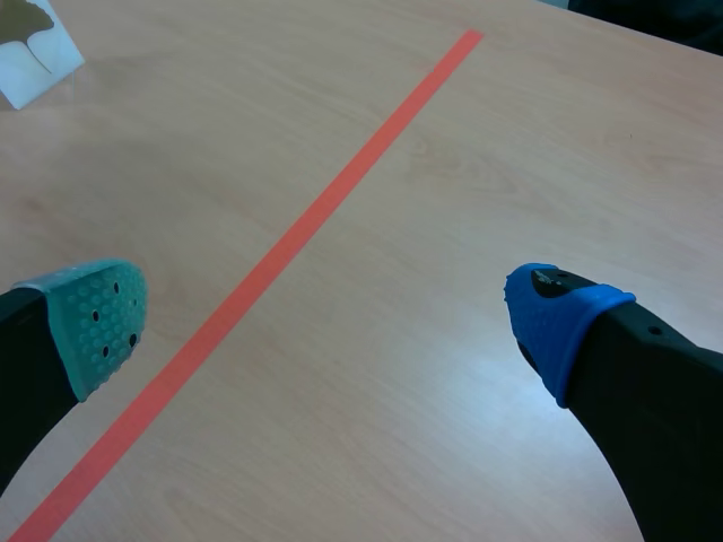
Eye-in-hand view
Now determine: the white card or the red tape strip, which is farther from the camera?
The white card, it's more distant.
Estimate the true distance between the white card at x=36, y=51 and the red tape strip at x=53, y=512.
Close to 421 mm.
